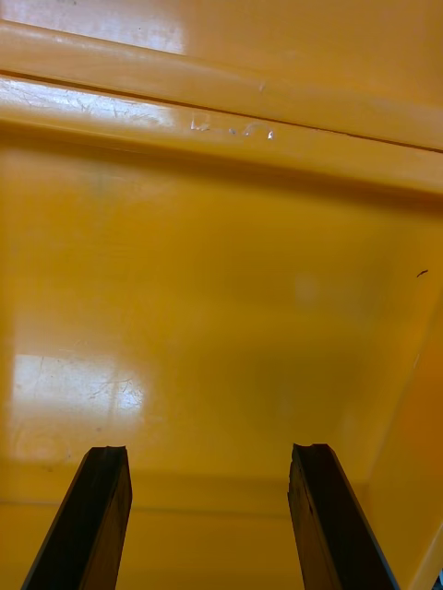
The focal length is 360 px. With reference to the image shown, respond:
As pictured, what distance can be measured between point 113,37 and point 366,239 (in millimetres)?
176

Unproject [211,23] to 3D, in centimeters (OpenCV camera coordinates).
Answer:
(0.0, -13.0, 17.7)

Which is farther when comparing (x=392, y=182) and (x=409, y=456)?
(x=409, y=456)

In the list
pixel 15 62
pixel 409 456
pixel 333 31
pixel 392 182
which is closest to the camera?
pixel 15 62

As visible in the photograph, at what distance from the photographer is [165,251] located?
21.5 cm

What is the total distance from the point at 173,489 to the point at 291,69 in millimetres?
295

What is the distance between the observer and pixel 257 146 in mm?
138

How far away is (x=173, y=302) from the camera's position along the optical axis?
8.94 inches

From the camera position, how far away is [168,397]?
0.251 m

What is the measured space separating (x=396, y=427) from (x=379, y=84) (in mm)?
230

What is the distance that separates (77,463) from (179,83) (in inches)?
10.36

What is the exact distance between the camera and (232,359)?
24.4cm

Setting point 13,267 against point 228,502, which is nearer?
point 13,267

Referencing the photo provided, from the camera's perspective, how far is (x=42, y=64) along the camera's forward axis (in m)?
0.126

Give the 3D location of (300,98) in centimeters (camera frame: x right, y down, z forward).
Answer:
(3.2, -7.0, 13.3)

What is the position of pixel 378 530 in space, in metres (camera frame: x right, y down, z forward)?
(0.126, 0.186, 0.273)

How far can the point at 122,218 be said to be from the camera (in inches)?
8.16

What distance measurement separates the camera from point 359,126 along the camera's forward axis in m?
0.138

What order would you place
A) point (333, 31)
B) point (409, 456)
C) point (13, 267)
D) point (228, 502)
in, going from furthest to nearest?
point (228, 502) → point (409, 456) → point (13, 267) → point (333, 31)

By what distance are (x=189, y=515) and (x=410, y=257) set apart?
255mm

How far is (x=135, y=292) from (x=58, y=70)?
4.96 inches

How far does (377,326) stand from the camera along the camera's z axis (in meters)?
0.242

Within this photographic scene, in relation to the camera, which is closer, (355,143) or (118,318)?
(355,143)
